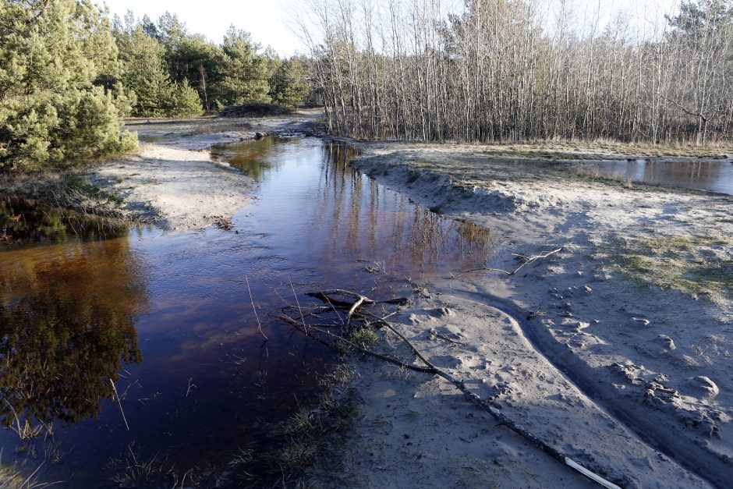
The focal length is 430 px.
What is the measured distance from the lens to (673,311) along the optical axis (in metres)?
5.61

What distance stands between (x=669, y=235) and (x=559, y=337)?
4.76 meters

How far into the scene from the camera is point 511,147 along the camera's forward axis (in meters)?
24.2

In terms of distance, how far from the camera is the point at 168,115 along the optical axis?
51375 millimetres

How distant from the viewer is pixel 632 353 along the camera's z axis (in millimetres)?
5023

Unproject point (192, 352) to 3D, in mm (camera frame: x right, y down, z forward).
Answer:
(-2342, 1457, 5816)

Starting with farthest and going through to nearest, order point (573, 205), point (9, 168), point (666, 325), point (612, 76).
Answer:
point (612, 76)
point (9, 168)
point (573, 205)
point (666, 325)

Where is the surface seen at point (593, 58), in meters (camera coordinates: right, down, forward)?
(15.19, -12.44, 29.02)

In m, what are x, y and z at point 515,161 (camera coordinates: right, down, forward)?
(6.54, -3.68, 19.06)

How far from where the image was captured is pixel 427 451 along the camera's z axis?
3.81 metres

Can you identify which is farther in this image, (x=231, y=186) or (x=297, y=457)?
(x=231, y=186)

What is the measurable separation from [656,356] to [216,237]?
9.34 m

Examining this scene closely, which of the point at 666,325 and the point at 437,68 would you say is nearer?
the point at 666,325

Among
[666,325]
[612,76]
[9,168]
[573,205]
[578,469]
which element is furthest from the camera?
[612,76]

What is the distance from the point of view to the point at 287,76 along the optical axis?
6050 centimetres

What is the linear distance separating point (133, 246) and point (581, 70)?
27.7 metres

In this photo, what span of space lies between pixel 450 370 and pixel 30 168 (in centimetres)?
1881

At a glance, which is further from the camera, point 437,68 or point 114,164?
point 437,68

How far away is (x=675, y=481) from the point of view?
11.0 feet

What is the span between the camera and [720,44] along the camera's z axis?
2894cm

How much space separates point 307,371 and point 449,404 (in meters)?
1.77

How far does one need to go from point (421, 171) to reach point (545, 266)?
31.8ft

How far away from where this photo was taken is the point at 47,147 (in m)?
16.0
